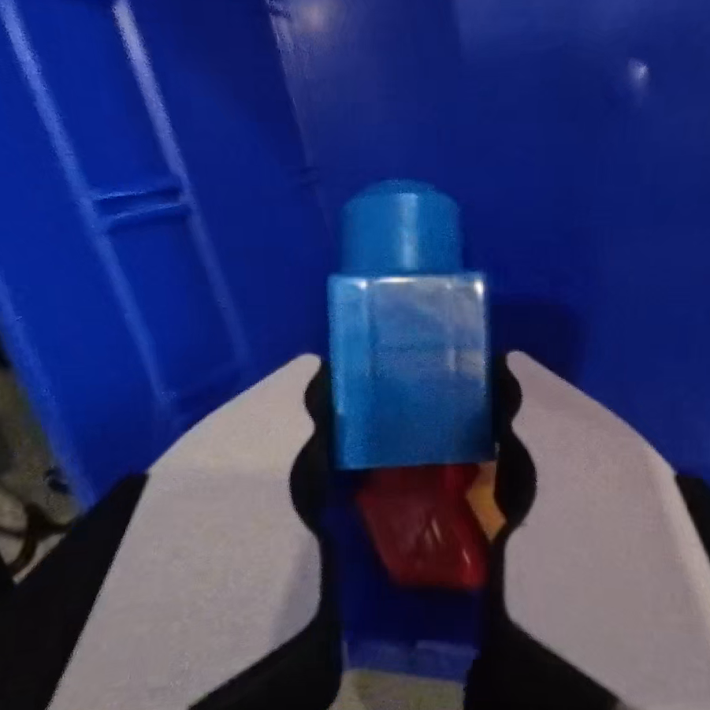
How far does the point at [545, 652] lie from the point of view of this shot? 6.3cm.
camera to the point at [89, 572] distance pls 7.9cm.
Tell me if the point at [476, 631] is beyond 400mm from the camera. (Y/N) N.
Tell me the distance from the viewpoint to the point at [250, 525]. 8.4cm.
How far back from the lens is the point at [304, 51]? 19.3cm.
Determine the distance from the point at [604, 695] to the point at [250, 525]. 4.8cm.
